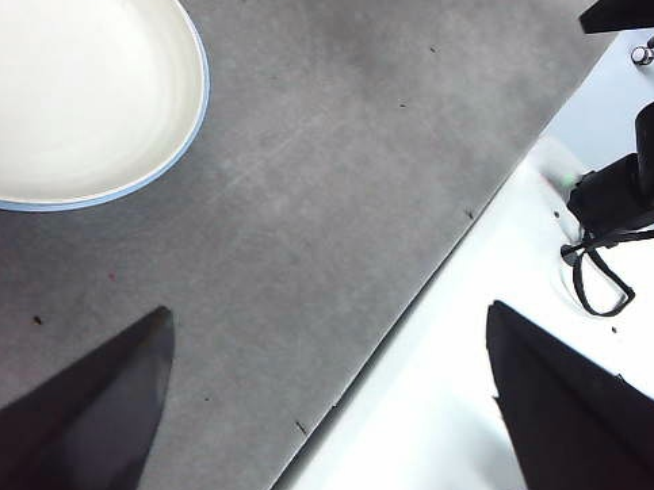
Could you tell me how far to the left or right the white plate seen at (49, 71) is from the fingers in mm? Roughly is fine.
167 left
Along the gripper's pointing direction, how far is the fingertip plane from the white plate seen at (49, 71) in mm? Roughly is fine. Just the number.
255
